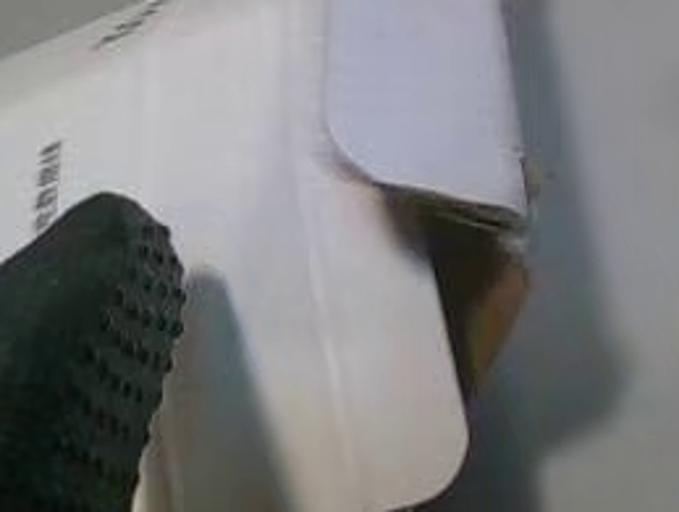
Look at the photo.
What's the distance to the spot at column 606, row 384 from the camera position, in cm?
around 12.9 centimeters
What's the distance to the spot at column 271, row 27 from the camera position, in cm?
around 14.0 centimeters
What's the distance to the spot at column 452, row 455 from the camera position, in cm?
around 10.3 centimeters
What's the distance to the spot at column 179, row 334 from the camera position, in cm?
around 10.8 centimeters
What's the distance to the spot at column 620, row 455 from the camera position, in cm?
around 12.2 centimeters
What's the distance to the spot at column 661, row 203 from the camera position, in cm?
around 14.4 centimeters
